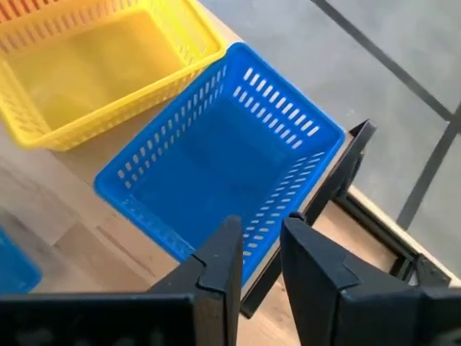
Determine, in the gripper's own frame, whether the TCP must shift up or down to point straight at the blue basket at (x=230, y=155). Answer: down
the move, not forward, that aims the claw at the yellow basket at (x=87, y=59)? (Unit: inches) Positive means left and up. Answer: 5.4, 2.2
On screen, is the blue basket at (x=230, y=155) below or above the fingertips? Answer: above
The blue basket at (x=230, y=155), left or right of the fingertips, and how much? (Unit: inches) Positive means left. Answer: 0.5
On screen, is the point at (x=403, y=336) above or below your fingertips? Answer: below
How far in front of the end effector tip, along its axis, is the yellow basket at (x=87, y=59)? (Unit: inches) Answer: 7.5
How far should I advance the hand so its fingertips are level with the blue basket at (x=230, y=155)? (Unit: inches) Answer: 6.8
